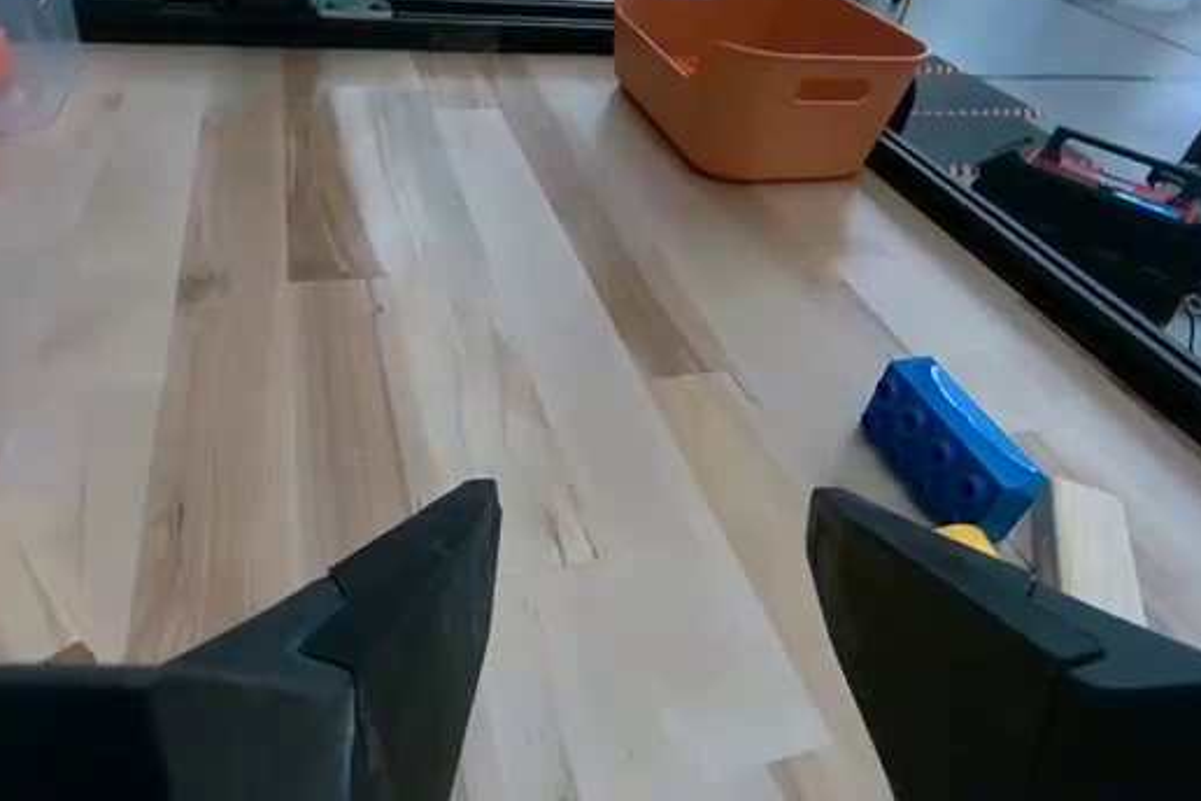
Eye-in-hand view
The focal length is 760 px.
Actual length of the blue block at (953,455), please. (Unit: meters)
About 0.065m, I think.
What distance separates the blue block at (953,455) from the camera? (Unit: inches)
Approximately 10.2in.
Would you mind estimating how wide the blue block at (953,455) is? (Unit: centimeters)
Maybe 3.7cm.
